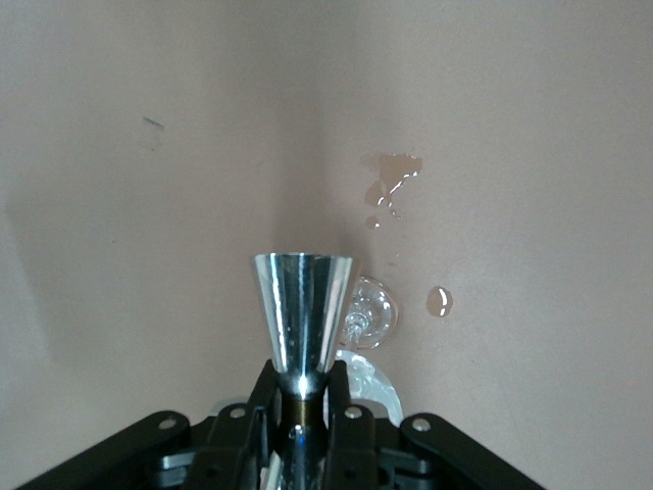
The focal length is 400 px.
farther from viewpoint the spot at (448,156) vs the metal jigger @ (304,316) = The spot at (448,156).
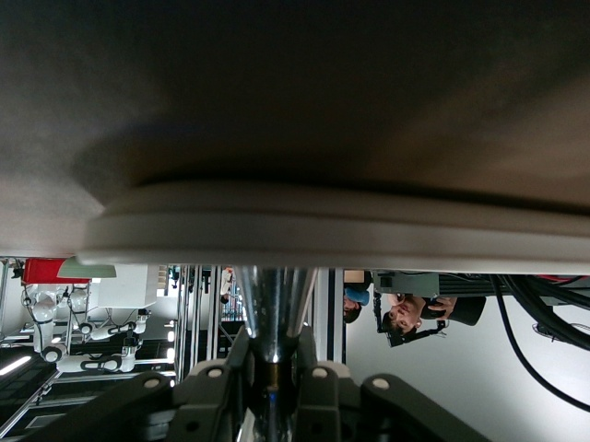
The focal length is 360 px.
farther from viewpoint the spot at (307,138) vs the stem @ (270,309) = The stem @ (270,309).
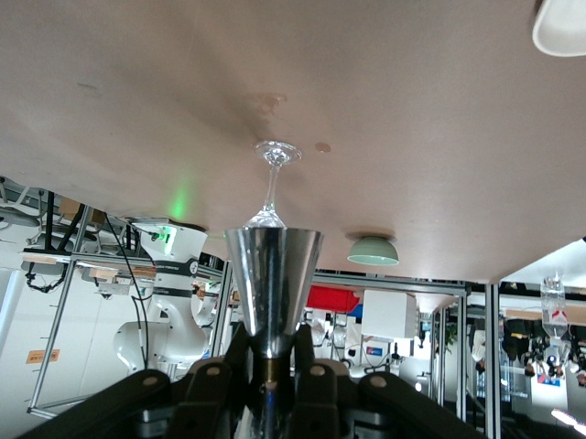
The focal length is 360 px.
farther from viewpoint the spot at (563,59) vs the metal cone-shaped cup @ (273,279) = The spot at (563,59).
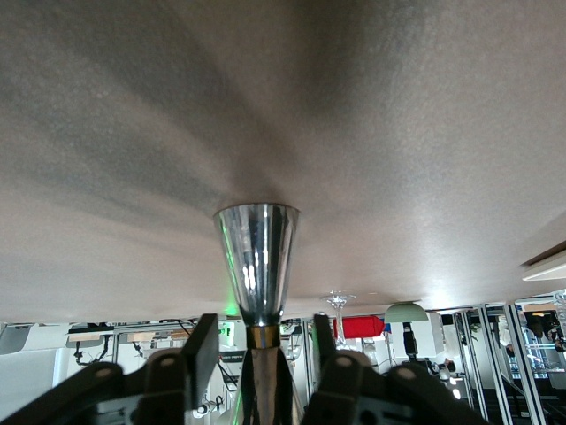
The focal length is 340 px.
farther from viewpoint the steel jigger @ (256,265) vs the spot at (304,288) = The spot at (304,288).
